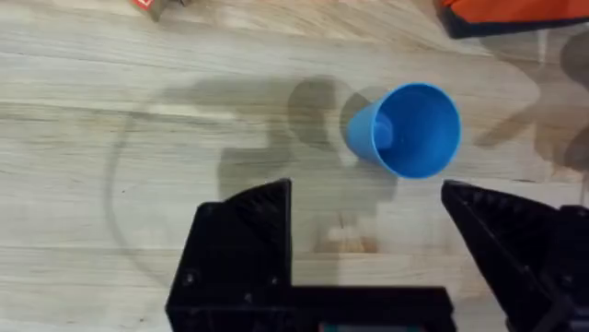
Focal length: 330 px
Quick one: depth of the point at x=146, y=136?
Answer: approx. 334 mm
In this photo, does the point at x=280, y=52 lie less than 720 mm from the point the shot was taken from?
Answer: yep
What distance is the point at x=239, y=166 from the camera at?
Answer: approx. 349 mm
Work out how far the point at x=372, y=236 is from the camera's viewpoint.
Answer: approx. 375 mm
What's the camera's distance to the point at x=181, y=176?
Answer: approx. 342 mm
